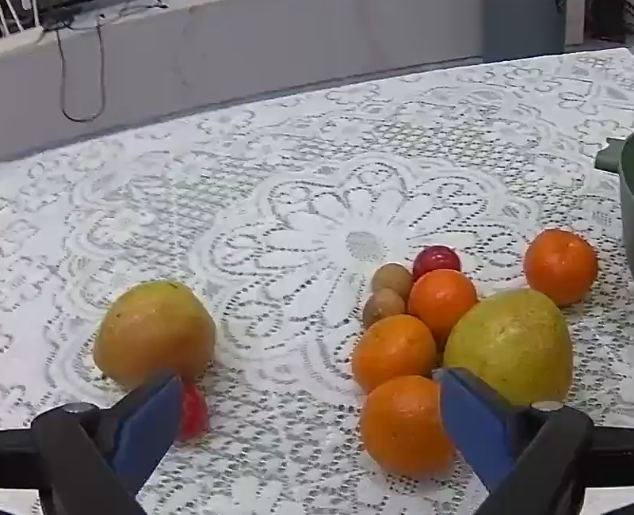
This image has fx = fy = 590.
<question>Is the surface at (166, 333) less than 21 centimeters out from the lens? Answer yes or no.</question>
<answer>no</answer>
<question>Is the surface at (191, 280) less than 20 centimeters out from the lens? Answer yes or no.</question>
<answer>no</answer>
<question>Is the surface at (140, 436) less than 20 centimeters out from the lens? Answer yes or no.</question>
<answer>yes</answer>
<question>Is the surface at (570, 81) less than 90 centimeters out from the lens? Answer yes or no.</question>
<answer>yes</answer>
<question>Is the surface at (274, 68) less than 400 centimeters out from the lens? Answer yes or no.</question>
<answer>yes</answer>
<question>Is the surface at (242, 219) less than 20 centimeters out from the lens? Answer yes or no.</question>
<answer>no</answer>
